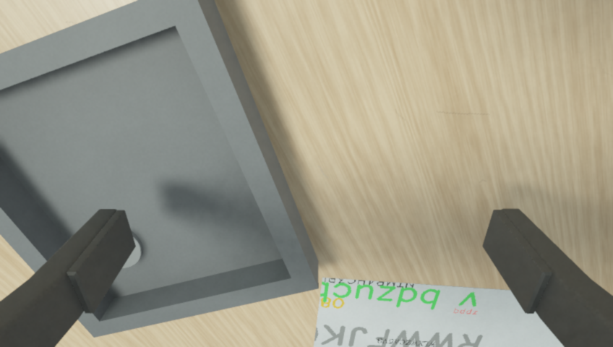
<question>From where this photo was taken, how far away is point (x=403, y=204)?
[a] 12 centimeters
[b] 8 centimeters</question>
<answer>a</answer>
<question>I'm wondering how far the tray located at (x=149, y=163) is from point (x=466, y=40).
[a] 20 centimeters
[b] 5 centimeters
[c] 2 centimeters
[d] 10 centimeters</question>
<answer>d</answer>
<question>Can you tell how far the tray located at (x=149, y=163) is from the camera?
[a] 16 centimeters
[b] 11 centimeters</question>
<answer>b</answer>
<question>I want to know how far point (x=466, y=40) is from the camera.
[a] 9 centimeters
[b] 4 centimeters
[c] 20 centimeters</question>
<answer>a</answer>
<question>Give me the range from the camera to point (x=214, y=11).
[a] 5 centimeters
[b] 9 centimeters
[c] 3 centimeters
[d] 1 centimeter</question>
<answer>b</answer>
<question>Tell me the distance between point (x=220, y=275) and point (x=434, y=298).
[a] 24 centimeters
[b] 12 centimeters
[c] 8 centimeters
[d] 17 centimeters</question>
<answer>c</answer>
<question>Okay, point (x=35, y=92) versus point (x=434, y=298): which one's closer to the camera?
[a] point (x=434, y=298)
[b] point (x=35, y=92)</question>
<answer>b</answer>
